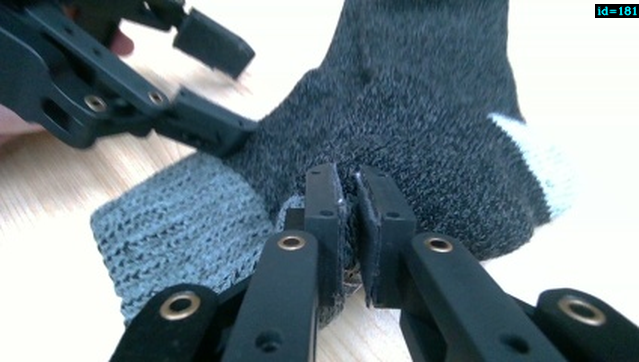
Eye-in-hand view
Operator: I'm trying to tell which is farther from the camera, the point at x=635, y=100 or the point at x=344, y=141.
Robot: Of the point at x=635, y=100 and the point at x=344, y=141, the more distant from the viewpoint is the point at x=635, y=100.
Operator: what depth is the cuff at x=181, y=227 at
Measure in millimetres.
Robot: The range from the camera to the cuff at x=181, y=227 is 120 mm.
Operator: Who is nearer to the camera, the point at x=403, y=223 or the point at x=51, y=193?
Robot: Comparing the point at x=403, y=223 with the point at x=51, y=193, the nearer to the camera is the point at x=403, y=223.
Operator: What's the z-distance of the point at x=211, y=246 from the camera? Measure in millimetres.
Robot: The depth at the point at x=211, y=246 is 116 mm.
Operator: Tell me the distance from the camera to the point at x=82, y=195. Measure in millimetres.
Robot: Relative to the camera, the point at x=82, y=195 sits at a depth of 166 mm.
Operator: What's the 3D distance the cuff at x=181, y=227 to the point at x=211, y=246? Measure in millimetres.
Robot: The actual distance between the cuff at x=181, y=227 and the point at x=211, y=246 is close to 14 mm.
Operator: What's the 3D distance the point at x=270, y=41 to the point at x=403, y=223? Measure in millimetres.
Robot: The estimated distance from the point at x=403, y=223 to the point at x=270, y=41 is 194 mm.
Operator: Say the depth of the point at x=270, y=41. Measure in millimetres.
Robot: Looking through the camera, the point at x=270, y=41 is about 229 mm away.
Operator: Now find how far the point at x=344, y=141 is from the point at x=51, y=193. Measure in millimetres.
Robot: The direct distance between the point at x=51, y=193 and the point at x=344, y=141 works out to 153 mm.
